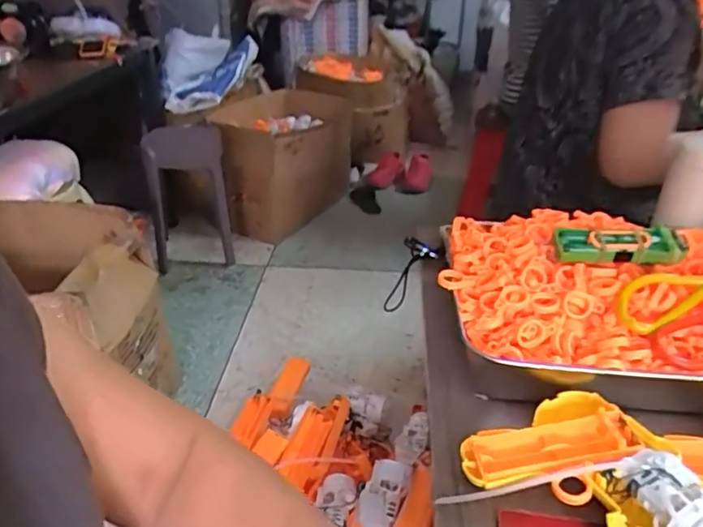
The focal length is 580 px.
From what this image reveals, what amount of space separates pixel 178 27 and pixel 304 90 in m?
0.582

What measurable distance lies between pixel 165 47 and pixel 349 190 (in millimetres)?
847

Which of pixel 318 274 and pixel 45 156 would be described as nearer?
pixel 45 156

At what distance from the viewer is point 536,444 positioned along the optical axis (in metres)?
0.408

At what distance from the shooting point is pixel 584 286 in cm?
48.5

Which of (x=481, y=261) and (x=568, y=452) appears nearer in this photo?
(x=568, y=452)

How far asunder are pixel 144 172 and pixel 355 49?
88.9 cm

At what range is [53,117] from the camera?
5.743 ft

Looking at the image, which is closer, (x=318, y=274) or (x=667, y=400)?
(x=667, y=400)

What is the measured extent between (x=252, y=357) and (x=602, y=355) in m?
1.230

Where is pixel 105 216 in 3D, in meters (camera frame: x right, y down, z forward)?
(-0.529, -0.101, 1.245)

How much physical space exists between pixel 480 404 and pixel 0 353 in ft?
1.163

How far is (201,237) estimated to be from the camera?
1.947 meters

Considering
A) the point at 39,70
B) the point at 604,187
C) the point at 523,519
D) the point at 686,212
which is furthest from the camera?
the point at 39,70

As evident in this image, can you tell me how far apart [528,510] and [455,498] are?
0.047m

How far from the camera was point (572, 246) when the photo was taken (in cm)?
50.4

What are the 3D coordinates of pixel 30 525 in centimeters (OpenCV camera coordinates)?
(-12.9, 10.6, 23.3)

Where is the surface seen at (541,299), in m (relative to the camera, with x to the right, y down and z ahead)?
(0.159, 0.030, 0.482)

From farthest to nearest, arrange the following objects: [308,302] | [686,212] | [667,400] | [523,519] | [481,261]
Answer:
[308,302]
[686,212]
[481,261]
[667,400]
[523,519]

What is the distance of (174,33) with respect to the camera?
5.571 feet

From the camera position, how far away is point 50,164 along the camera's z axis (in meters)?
1.452

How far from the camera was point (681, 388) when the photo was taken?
17.01 inches

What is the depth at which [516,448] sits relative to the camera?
403 millimetres
